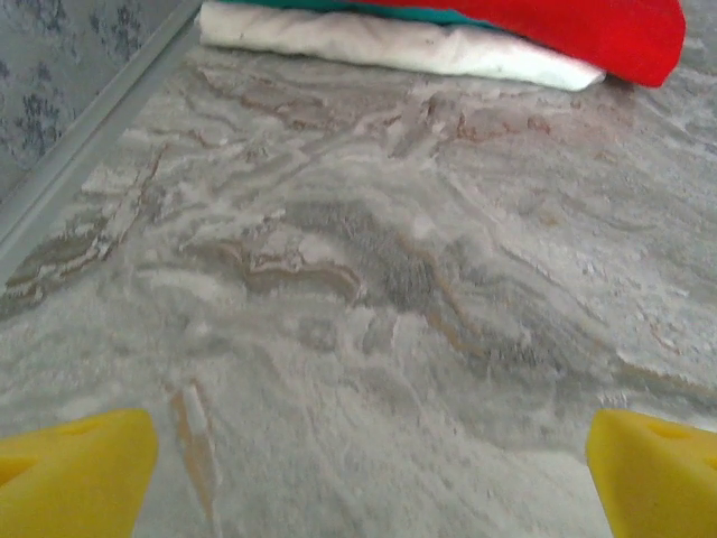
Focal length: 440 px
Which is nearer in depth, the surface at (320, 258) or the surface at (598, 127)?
The surface at (320, 258).
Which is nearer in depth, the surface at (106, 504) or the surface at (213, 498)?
The surface at (106, 504).
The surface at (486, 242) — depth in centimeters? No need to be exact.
22 cm.
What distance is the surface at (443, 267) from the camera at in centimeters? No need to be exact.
21 cm.
